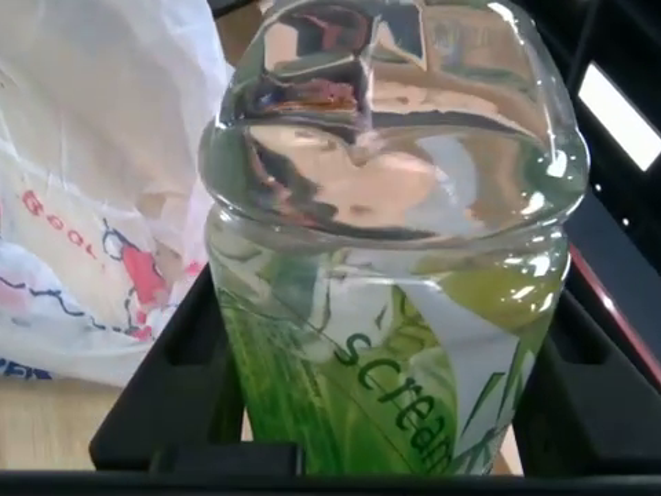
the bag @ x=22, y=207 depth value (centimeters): 25.5
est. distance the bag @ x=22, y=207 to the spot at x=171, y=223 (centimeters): 12.6
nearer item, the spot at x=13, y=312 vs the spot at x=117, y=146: spot at x=13, y=312
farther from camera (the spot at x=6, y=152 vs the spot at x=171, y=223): spot at x=171, y=223
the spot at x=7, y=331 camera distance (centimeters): 16.8
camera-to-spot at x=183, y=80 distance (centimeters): 34.4
